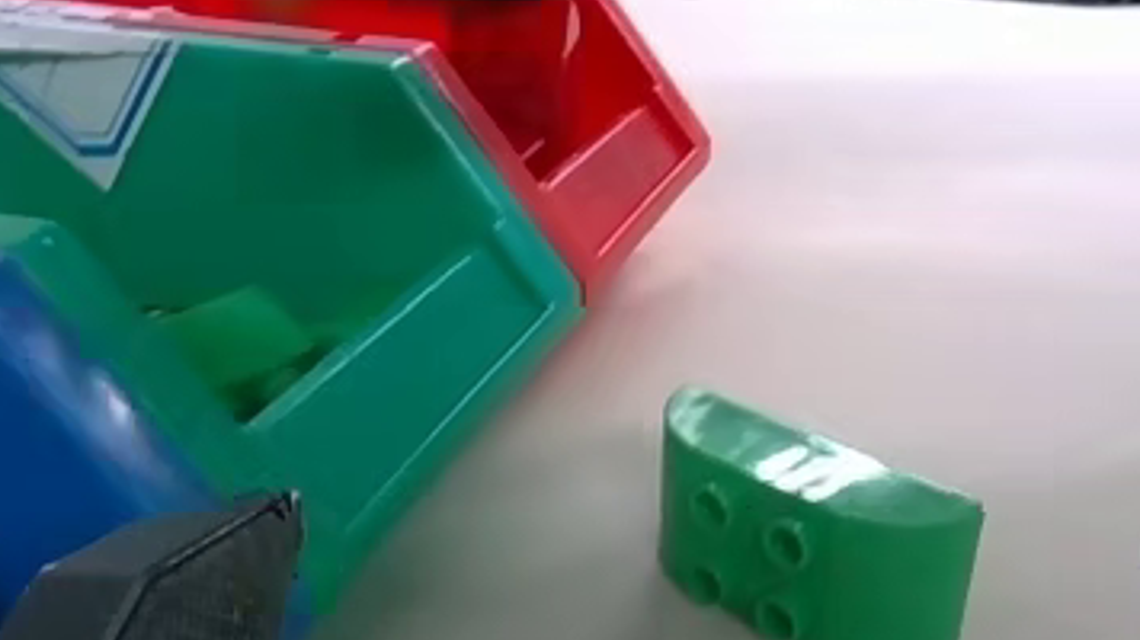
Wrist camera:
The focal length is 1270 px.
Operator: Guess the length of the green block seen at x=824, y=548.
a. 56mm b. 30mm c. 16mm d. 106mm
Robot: a
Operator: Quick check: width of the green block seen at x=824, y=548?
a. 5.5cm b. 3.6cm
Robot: b
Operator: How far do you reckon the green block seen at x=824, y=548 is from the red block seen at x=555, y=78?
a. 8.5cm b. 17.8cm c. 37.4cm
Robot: b
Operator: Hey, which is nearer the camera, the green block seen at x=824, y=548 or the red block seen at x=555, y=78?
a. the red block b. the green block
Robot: b
